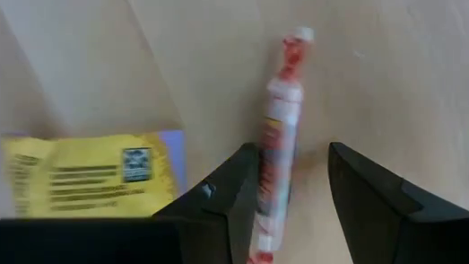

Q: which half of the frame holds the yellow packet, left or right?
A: left
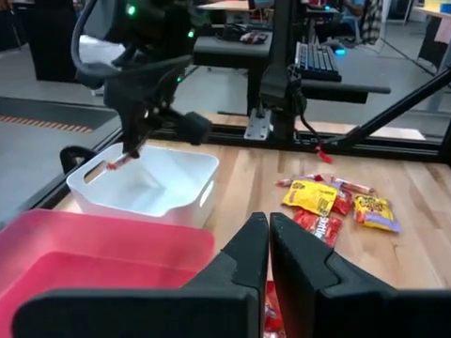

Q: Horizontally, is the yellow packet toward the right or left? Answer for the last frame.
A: right
